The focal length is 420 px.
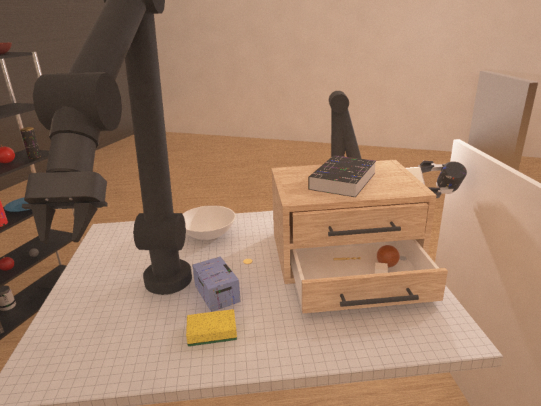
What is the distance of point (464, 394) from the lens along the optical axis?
1459 mm

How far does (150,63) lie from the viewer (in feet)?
2.875

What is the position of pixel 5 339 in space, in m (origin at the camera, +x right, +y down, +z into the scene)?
(-1.136, 0.585, 1.798)

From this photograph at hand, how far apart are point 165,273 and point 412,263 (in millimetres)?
623

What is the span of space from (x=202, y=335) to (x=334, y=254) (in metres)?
0.439

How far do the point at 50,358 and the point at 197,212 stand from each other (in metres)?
0.613

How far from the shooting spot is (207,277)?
3.201 feet

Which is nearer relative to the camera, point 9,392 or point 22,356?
point 9,392

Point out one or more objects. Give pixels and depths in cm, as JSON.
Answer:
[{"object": "jar", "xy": [452, 175], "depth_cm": 127.5}, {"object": "bowl", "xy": [208, 221], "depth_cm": 135.0}, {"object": "book", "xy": [342, 176], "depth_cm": 102.2}, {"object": "box", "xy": [216, 283], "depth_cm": 95.0}]

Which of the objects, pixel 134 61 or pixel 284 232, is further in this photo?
pixel 284 232

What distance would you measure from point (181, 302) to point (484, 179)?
937 mm

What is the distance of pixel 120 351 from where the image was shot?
0.858 meters

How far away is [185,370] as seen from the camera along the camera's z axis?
0.806 m

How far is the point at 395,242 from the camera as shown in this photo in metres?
1.178

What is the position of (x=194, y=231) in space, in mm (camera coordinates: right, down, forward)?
(-219, 83, 1207)

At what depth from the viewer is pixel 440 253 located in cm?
155.8

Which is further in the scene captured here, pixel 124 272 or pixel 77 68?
pixel 124 272

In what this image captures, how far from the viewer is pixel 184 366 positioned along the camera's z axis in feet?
2.676
